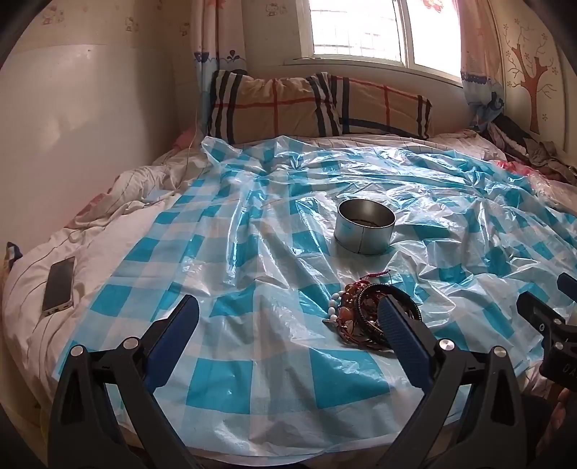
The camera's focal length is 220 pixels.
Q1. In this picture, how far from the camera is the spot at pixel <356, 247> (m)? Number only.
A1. 0.330

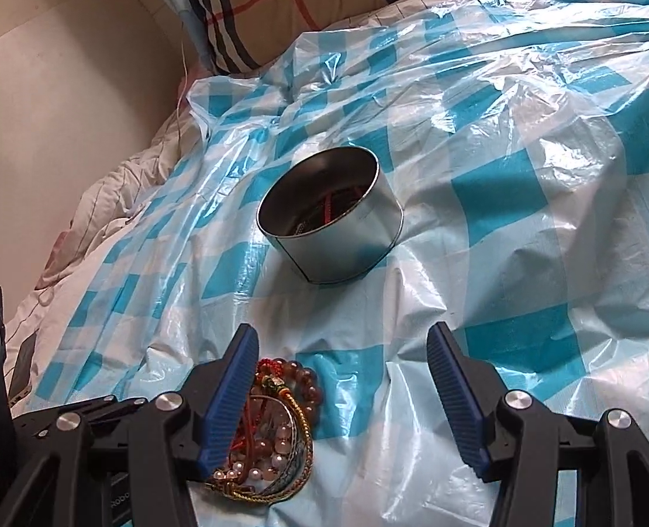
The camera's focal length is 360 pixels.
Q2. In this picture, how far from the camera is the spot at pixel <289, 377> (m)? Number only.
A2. 0.201

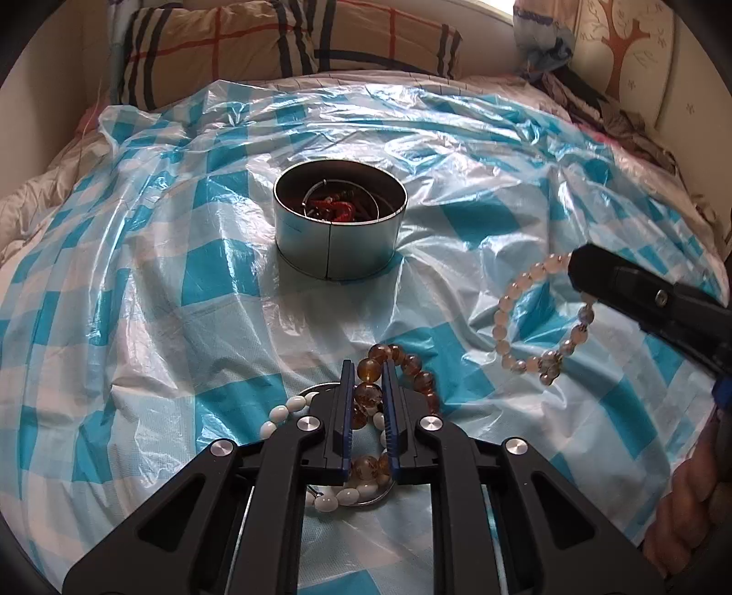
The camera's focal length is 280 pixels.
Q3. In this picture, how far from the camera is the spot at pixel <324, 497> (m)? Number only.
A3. 0.098

